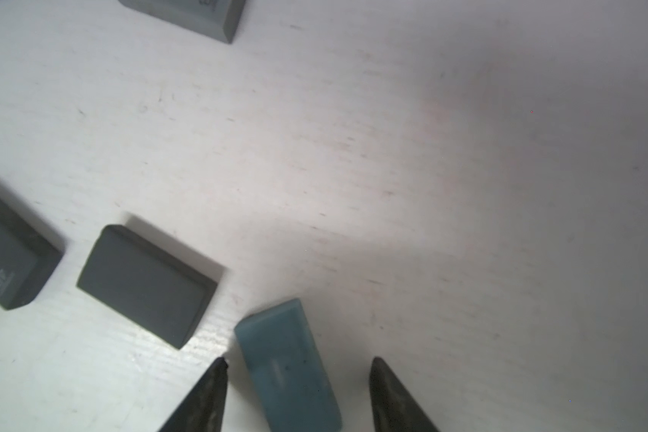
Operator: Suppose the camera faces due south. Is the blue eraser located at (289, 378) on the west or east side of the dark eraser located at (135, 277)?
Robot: west
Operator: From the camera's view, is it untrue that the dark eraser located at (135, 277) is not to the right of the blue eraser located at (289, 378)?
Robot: no
